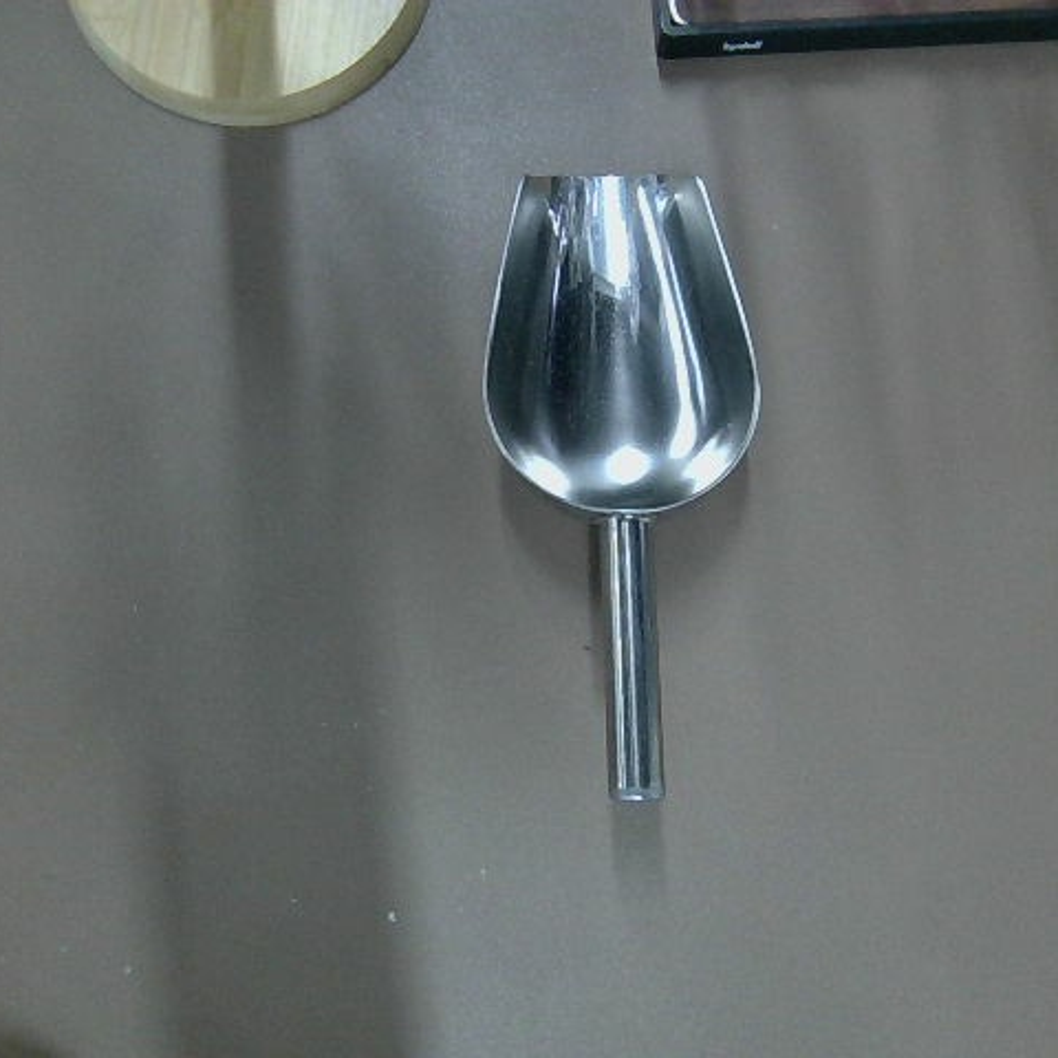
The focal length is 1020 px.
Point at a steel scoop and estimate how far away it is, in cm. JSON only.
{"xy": [620, 395], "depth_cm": 36.8}
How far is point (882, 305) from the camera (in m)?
0.41
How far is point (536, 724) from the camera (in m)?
0.39
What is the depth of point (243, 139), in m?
0.41
